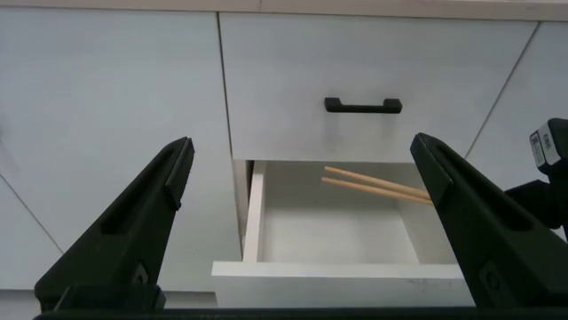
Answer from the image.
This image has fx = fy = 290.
In this image, the depth of the surface at [232, 200] is roughly 499 mm.
In this image, the depth of the surface at [331, 35] is roughly 338 mm.
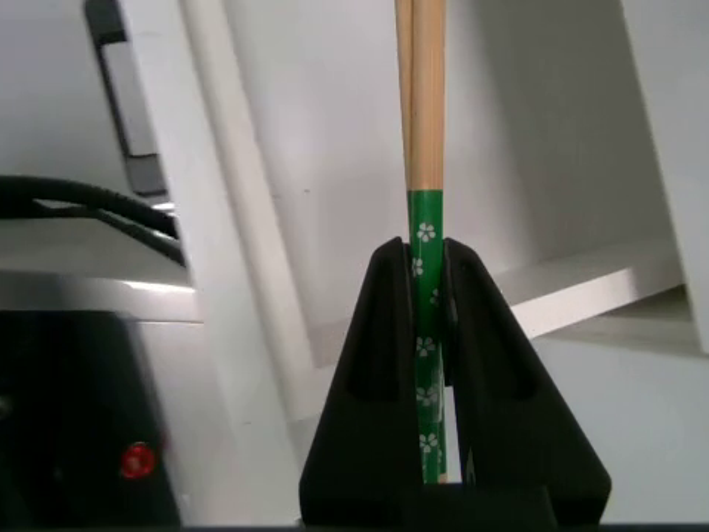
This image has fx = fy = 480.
In this image, the depth of the surface at [214, 479] is roughly 447 mm.
In this image, the depth of the surface at [112, 410] is roughly 435 mm.
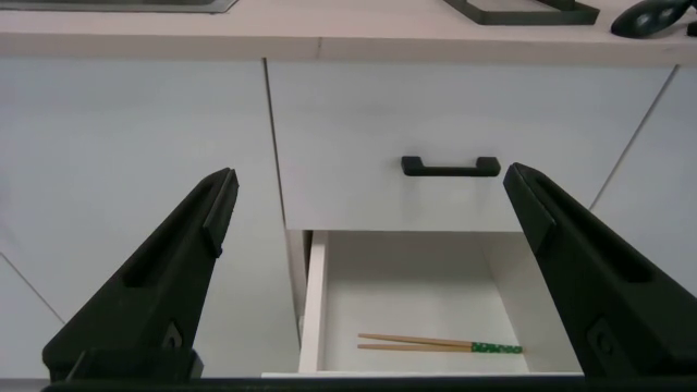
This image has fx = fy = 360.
In this image, the depth of the surface at [460, 49] is roughly 297 mm.
In this image, the depth of the surface at [484, 184] is roughly 402 mm.
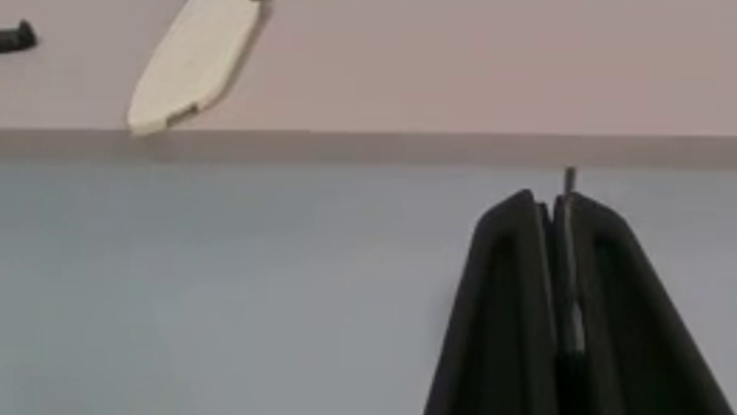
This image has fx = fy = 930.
In this image, the depth of the surface at [264, 252] is roughly 501 mm.
In this image, the depth of the surface at [12, 179] is roughly 484 mm.
